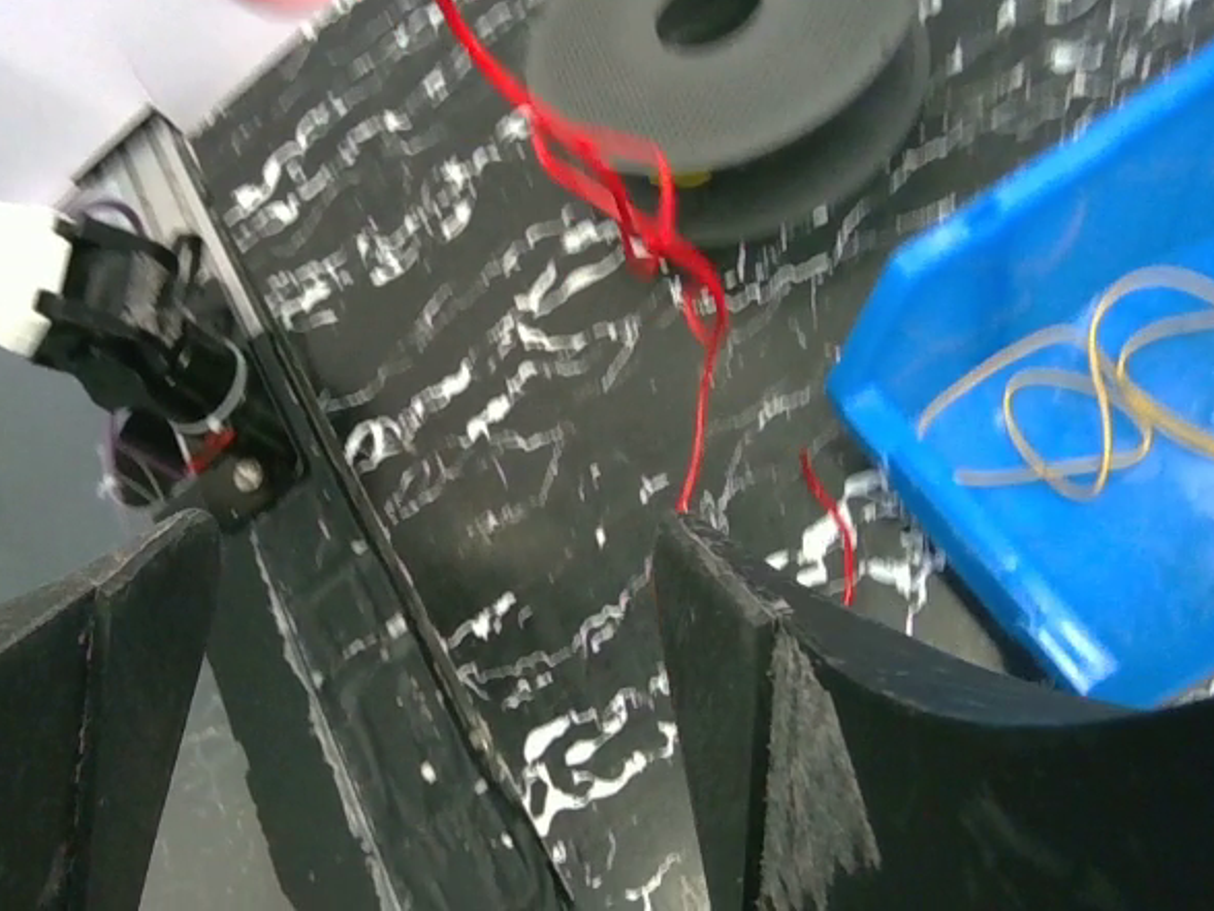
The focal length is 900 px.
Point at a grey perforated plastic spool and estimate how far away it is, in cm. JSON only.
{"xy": [764, 193], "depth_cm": 46.7}
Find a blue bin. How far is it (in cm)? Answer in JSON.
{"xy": [1142, 581], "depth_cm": 32.8}
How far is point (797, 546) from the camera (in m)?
0.39
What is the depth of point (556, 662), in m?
0.42
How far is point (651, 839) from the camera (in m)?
0.37
